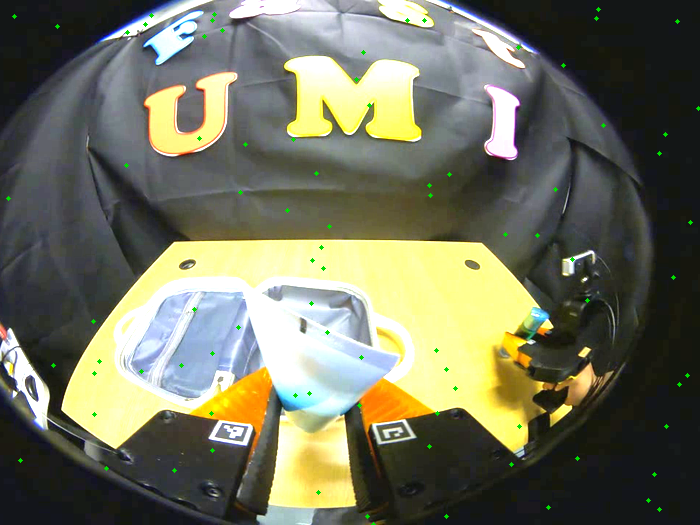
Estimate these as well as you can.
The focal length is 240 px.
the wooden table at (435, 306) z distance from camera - 463 mm
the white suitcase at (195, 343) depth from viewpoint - 275 mm
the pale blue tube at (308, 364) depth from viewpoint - 78 mm
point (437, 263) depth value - 602 mm
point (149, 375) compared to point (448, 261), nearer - point (149, 375)
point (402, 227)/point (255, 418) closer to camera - point (255, 418)
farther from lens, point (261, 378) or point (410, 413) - point (261, 378)
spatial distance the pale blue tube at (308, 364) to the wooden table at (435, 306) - 438 mm
